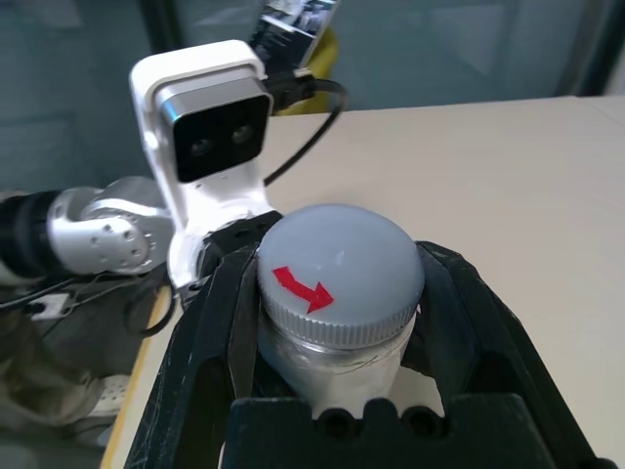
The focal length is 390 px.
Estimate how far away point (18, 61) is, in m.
0.86
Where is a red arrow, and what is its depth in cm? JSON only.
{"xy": [300, 285], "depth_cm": 10.7}
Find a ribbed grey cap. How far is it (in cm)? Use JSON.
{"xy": [340, 274], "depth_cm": 11.0}
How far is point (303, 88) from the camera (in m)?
0.18
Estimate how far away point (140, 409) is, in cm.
24.1
